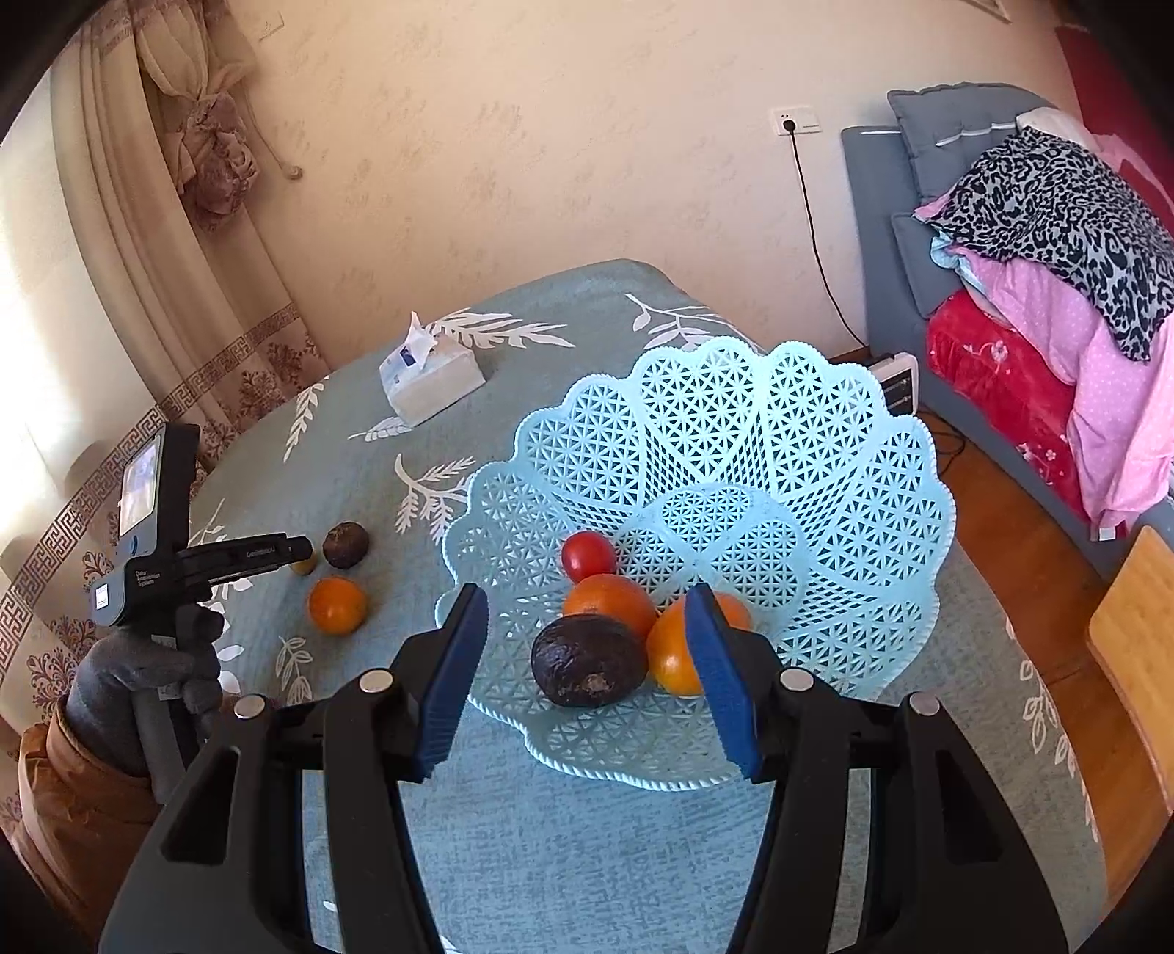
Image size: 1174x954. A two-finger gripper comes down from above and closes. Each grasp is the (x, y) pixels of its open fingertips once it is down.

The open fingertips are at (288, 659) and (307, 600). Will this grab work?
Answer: No

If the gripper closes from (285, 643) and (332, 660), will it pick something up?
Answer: No

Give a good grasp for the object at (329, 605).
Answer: [[315, 646], [369, 576]]

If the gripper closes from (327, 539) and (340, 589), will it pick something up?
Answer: No

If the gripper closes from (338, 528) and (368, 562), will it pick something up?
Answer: Yes

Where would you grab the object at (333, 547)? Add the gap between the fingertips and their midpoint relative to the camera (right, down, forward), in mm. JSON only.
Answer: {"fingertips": [[316, 588], [382, 510]], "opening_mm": 81, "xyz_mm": [-175, 50, 306]}

